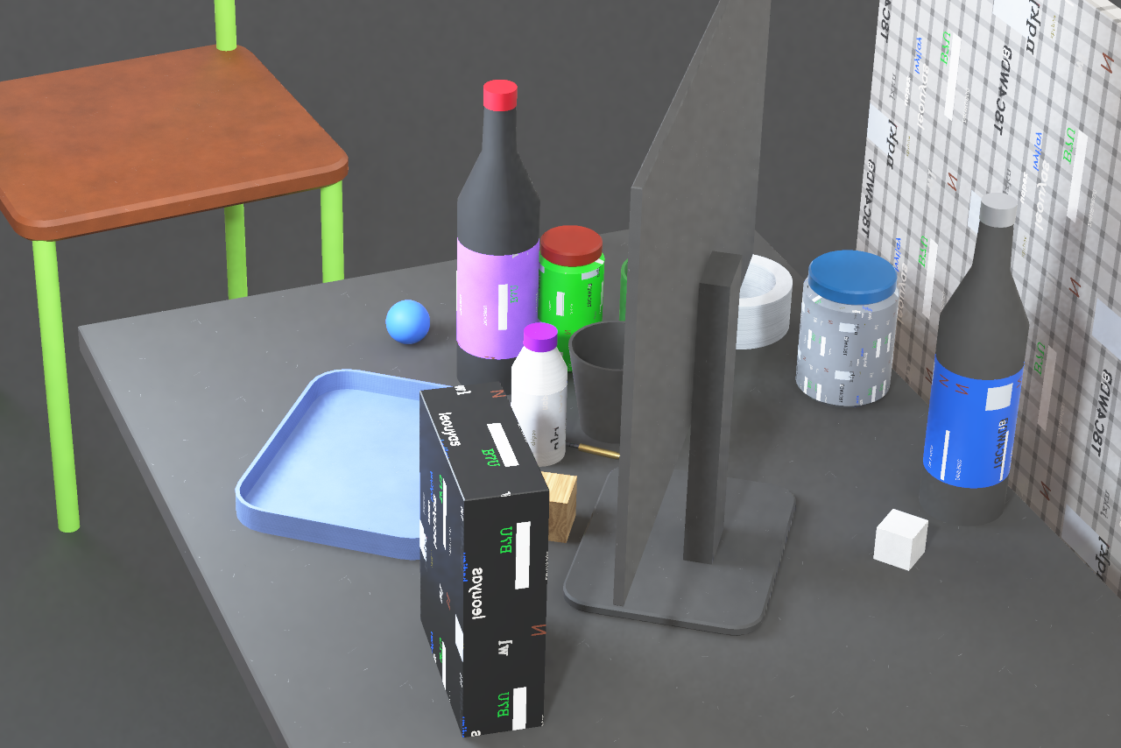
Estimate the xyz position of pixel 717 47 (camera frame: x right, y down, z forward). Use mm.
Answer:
(121, -250, 2011)

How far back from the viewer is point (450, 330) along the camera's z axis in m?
2.56

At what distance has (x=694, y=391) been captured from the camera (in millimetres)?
2137

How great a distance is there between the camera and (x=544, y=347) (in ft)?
7.57

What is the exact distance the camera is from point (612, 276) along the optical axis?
266.4cm

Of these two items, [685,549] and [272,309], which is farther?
[272,309]

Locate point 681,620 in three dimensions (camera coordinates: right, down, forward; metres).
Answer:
(0.100, 0.203, 2.155)

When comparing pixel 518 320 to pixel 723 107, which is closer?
pixel 723 107

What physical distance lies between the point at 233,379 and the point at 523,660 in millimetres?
586

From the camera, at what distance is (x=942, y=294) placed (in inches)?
107.65

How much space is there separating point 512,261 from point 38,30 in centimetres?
261.5

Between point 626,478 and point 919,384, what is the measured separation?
0.99 metres

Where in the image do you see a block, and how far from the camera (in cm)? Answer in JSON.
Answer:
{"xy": [900, 539], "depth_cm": 222.6}

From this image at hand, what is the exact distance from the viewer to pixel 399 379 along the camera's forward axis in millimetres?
2440

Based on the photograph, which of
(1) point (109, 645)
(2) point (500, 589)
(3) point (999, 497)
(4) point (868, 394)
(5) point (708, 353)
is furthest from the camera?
(1) point (109, 645)

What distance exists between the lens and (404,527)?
7.442 ft

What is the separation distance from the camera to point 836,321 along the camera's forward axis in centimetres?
240.7

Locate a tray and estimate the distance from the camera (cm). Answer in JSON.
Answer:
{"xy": [342, 467], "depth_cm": 234.7}

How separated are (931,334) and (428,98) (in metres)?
1.96
